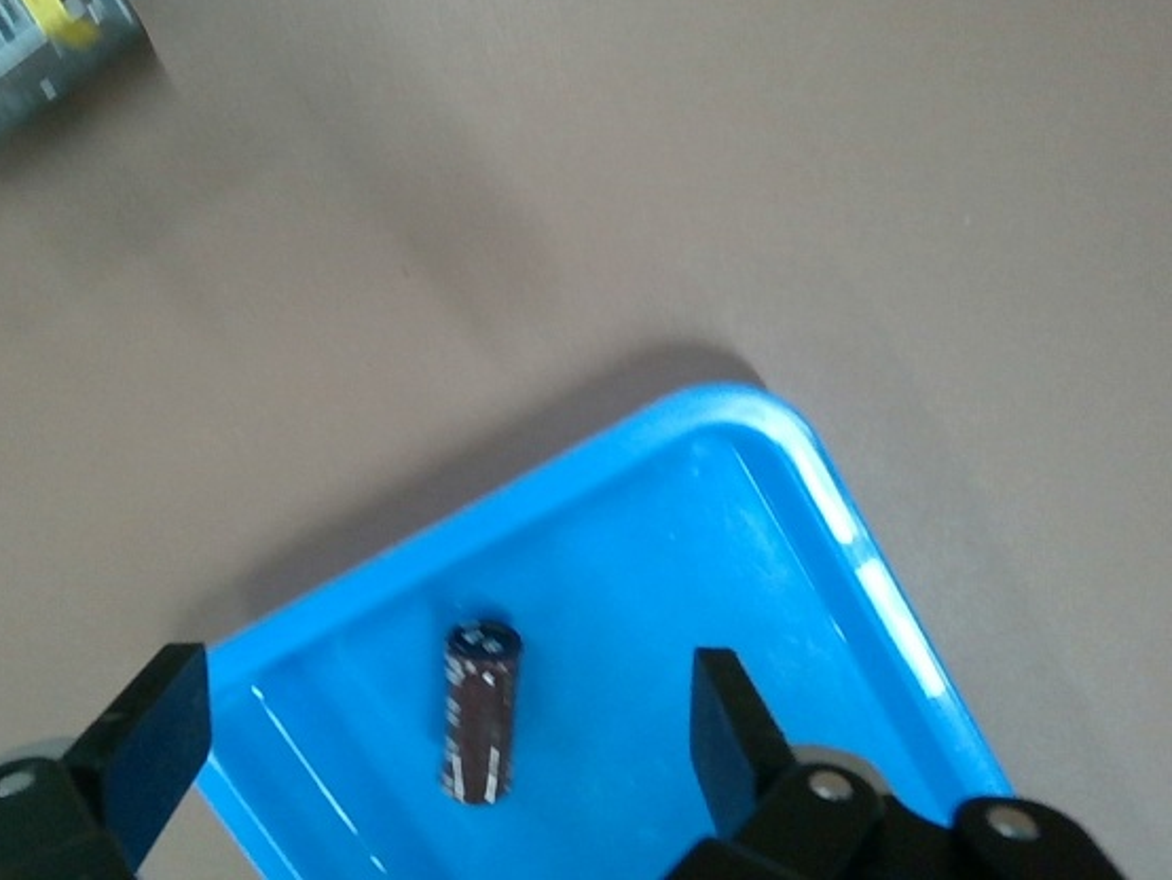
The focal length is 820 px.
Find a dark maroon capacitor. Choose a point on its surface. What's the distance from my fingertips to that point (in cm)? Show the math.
Where the fingertips would meet: pixel (450, 691), depth ≈ 16.4 cm
Dark maroon capacitor: pixel (483, 648), depth ≈ 30.0 cm
Ahead = object depth − fingertip depth = 30.0 − 16.4 = 13.6 cm
Right of the fingertips ≈ 0.4 cm
Down from the fingertips ≈ 3.6 cm
Distance = √(ahead² + right² + down²) = √(13.6² + 0.4² + 3.6²) = 14.1 cm
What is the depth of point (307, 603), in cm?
29.1
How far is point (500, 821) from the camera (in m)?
0.34
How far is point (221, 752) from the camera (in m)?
0.31
